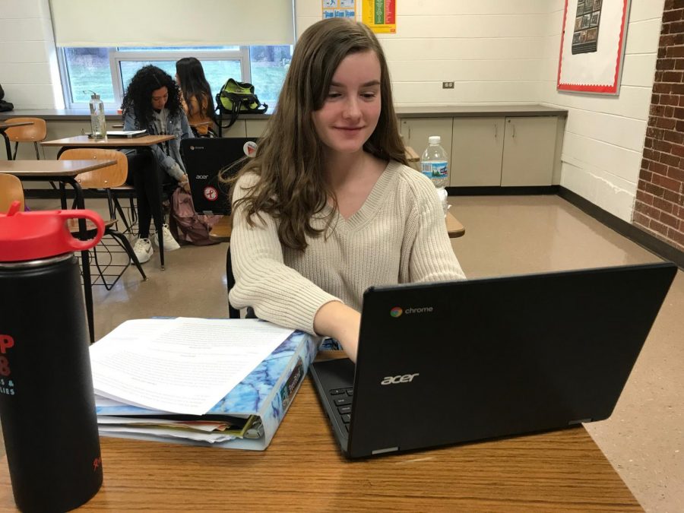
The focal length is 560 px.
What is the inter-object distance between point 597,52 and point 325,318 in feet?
14.1

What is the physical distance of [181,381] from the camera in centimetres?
66

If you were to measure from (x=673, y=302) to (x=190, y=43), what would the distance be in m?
4.46

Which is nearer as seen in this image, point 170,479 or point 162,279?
point 170,479

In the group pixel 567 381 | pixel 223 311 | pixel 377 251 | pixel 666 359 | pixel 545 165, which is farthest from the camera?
pixel 545 165

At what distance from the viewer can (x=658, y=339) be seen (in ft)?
7.75

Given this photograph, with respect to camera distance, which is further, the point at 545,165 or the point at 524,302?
the point at 545,165

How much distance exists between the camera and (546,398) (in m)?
0.58

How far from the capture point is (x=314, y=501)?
1.72ft

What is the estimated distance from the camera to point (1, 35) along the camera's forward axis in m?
5.12

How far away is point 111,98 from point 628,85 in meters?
4.59

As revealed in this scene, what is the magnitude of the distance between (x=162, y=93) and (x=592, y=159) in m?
3.33

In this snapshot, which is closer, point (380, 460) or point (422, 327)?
point (422, 327)

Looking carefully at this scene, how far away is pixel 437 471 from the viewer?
22.2 inches

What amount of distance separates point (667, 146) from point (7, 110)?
5501mm

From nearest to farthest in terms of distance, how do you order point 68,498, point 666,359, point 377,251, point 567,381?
point 68,498 → point 567,381 → point 377,251 → point 666,359

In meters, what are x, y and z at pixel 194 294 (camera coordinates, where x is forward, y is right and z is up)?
(3.00, -0.80, -0.21)

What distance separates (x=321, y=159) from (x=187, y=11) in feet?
15.1

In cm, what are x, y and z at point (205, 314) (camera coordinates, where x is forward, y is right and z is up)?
(273, -67, -28)

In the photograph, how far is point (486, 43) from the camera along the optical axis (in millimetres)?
5246

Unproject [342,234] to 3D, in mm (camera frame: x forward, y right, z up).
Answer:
(1134, 1, 45)

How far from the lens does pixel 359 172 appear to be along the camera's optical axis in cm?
120

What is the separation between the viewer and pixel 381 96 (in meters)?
1.13
